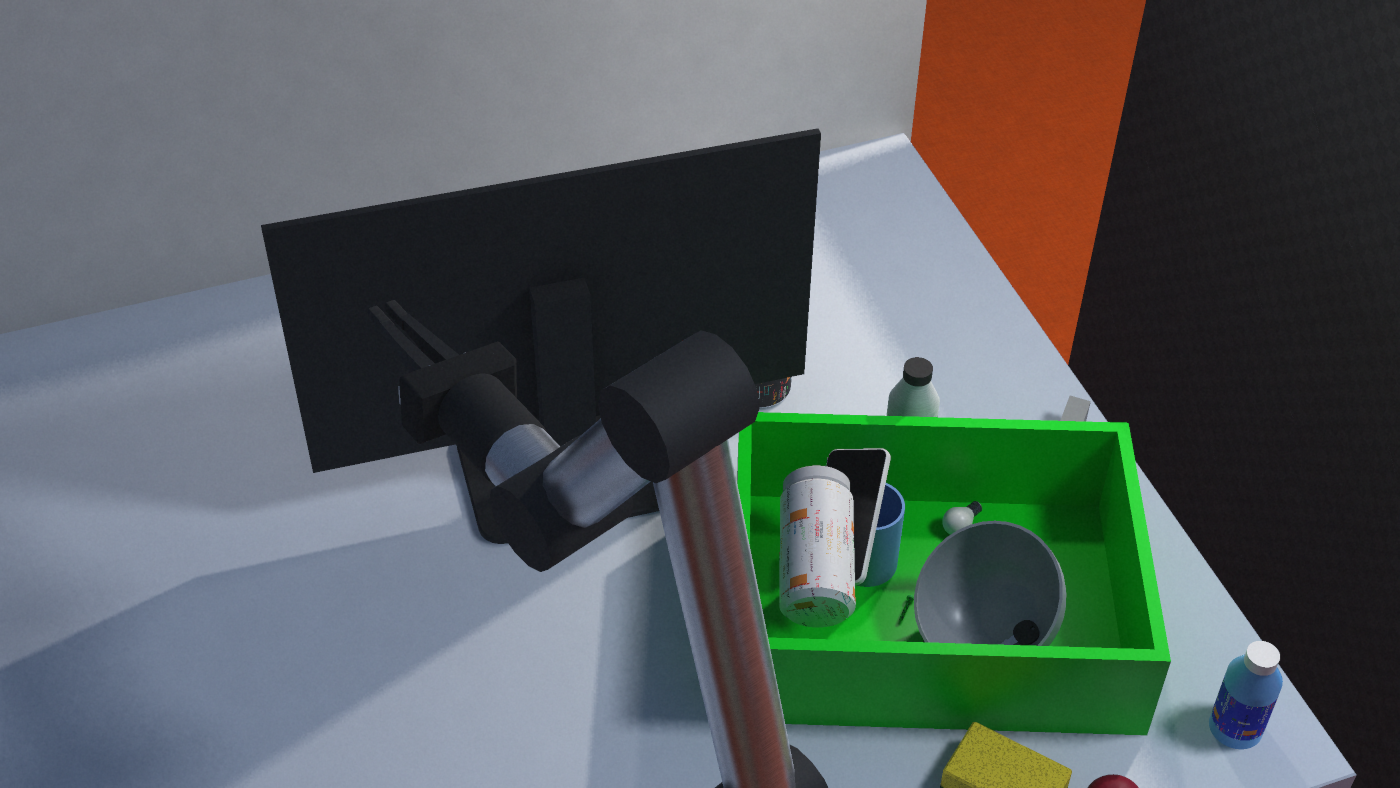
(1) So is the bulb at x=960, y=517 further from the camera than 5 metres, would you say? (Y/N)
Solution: N
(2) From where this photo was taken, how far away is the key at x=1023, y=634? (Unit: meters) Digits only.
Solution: 1.82
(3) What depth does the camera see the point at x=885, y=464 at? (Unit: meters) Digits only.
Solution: 1.84
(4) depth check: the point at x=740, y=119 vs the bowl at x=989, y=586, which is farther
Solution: point at x=740, y=119
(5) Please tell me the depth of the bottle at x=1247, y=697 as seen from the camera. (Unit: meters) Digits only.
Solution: 1.71
